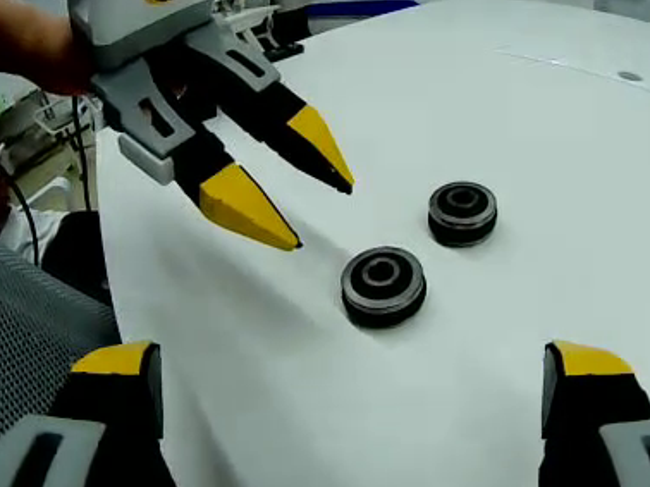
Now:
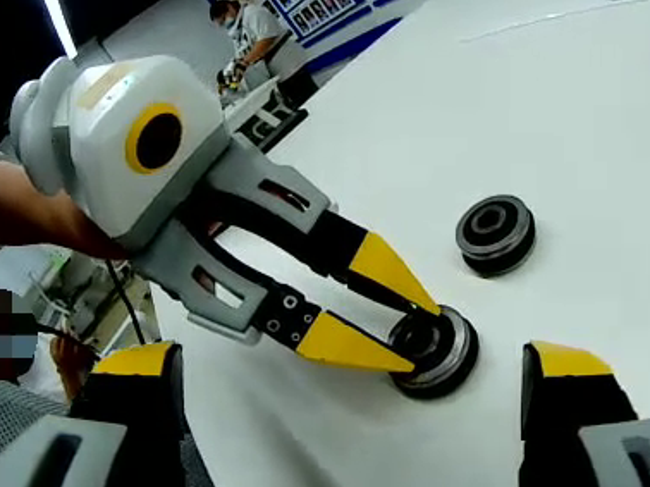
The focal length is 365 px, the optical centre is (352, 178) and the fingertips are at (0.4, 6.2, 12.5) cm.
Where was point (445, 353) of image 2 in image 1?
[398, 291]
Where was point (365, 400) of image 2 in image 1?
[300, 305]
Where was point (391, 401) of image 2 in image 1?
[328, 315]
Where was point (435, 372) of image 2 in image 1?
[381, 304]
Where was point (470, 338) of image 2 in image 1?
[421, 286]
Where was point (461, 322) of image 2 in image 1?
[418, 271]
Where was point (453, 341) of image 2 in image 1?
[408, 284]
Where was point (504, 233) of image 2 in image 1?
[473, 213]
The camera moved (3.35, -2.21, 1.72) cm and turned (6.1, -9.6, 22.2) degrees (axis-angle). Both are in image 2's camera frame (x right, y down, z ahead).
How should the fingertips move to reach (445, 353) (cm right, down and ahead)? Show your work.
Same point in image 1: (398, 291)
Lens distortion: too large to triangulate
Depth by eye ≈ 13.5 cm
Right of the camera ≈ 3.9 cm
Down from the camera ≈ 7.2 cm
Offset = (right, down, depth) - fingertips = (3.9, 7.2, 13.5) - (0.4, 6.2, 12.5) = (3.5, 1.0, 1.0) cm
Between the fingers? maybe
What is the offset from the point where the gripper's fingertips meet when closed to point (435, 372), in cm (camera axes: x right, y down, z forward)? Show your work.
Same point in image 1: (381, 304)
Lens distortion: too large to triangulate
Depth by eye ≈ 13.1 cm
Right of the camera ≈ 3.4 cm
Down from the camera ≈ 7.9 cm
Offset = (right, down, depth) - fingertips = (3.4, 7.9, 13.1) - (0.4, 6.2, 12.5) = (3.0, 1.7, 0.6) cm
Between the fingers? maybe
